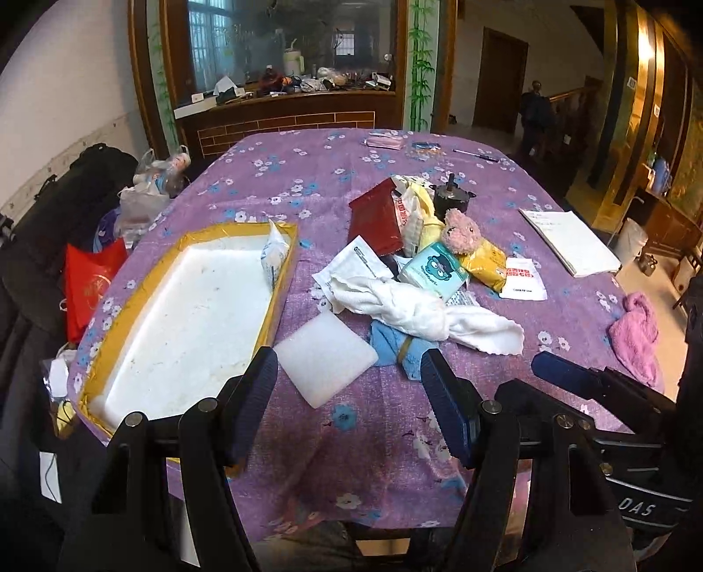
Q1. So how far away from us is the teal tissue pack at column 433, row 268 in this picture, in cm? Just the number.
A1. 26.8

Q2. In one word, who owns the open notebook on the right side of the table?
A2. Unknown

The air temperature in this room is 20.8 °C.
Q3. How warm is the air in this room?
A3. The air in this room is 20.8 °C.

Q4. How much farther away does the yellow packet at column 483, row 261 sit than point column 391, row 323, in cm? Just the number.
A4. 5.3

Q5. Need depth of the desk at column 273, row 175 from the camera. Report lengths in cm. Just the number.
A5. 52.4

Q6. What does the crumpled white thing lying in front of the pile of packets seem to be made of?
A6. Soft fabric

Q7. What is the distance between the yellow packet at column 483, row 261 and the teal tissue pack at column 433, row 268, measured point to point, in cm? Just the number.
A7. 7.9

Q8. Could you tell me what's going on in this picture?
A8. Black gripper fingers reach toward a cluttered table in a room, where cloths, packets and a shallow tray lie on a flowery cover.

